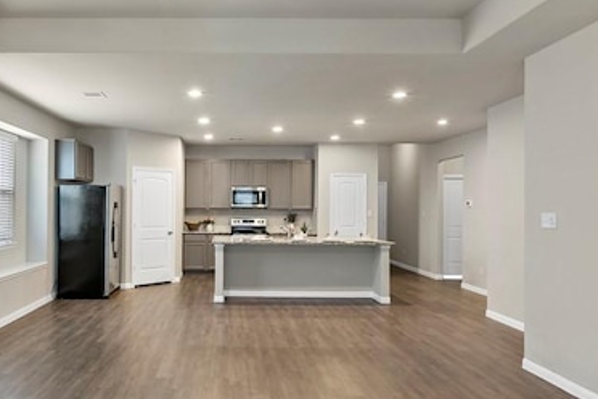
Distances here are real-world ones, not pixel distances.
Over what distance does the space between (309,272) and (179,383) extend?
3.72 meters

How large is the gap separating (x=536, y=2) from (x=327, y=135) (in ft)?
16.9

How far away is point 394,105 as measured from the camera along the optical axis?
5.81 meters

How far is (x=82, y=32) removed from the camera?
11.6 feet

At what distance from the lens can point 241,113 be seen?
6.09 m

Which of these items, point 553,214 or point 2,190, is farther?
point 2,190

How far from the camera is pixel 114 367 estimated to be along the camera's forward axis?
3.53m

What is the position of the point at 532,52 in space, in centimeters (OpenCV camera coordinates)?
(185, -119, 405)

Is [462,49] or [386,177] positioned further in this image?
[386,177]

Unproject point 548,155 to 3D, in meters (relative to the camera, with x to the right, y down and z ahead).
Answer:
(1.91, -0.34, 3.91)

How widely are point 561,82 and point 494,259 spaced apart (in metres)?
2.67

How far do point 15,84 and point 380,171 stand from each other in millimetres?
8698

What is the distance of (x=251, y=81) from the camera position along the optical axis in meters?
4.54

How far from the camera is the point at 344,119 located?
6.71 meters

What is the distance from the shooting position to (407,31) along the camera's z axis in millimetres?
3930

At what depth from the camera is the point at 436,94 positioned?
532 centimetres

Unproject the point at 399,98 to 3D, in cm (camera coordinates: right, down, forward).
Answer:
(111, -115, 548)

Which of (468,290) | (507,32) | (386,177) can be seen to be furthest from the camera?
(386,177)

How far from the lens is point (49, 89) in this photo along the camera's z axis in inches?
180

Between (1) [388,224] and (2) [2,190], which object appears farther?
(1) [388,224]

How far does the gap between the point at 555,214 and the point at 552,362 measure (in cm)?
114

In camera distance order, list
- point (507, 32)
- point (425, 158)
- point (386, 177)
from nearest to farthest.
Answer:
point (507, 32) < point (425, 158) < point (386, 177)

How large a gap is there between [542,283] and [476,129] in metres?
4.15
